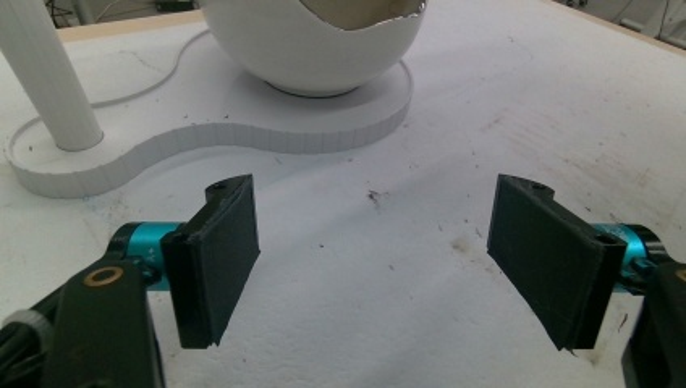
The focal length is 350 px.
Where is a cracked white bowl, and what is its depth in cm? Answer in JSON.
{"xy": [316, 44], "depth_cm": 17.8}
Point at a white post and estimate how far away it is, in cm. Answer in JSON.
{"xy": [31, 47], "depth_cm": 13.8}
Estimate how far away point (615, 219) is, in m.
0.206
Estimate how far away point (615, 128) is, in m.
0.280
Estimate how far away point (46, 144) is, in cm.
17.1
